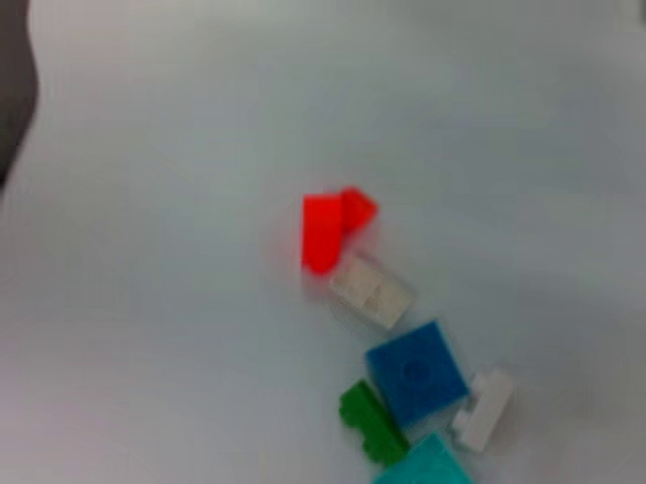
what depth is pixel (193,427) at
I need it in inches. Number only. 9.1
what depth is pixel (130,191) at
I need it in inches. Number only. 10.1
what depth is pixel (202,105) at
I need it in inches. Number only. 10.6
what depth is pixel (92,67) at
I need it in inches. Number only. 10.6
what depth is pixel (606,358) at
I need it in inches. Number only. 10.0
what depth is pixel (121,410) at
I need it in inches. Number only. 9.1
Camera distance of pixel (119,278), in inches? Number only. 9.7
